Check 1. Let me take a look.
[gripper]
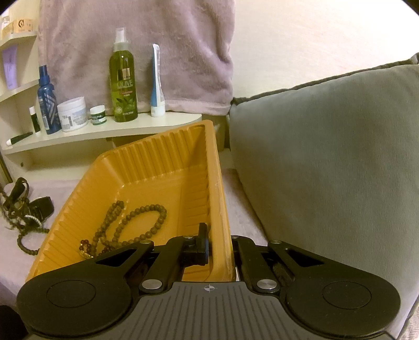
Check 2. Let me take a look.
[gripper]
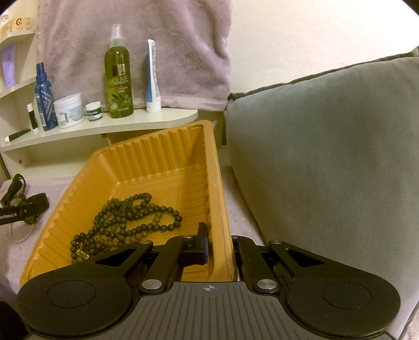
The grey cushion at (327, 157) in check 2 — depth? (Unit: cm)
15.7
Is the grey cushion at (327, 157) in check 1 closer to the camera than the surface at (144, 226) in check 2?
yes
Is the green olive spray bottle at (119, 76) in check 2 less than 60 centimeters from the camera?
yes
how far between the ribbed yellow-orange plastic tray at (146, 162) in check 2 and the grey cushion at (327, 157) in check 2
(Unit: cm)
26.1
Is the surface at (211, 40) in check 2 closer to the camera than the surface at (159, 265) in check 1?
no
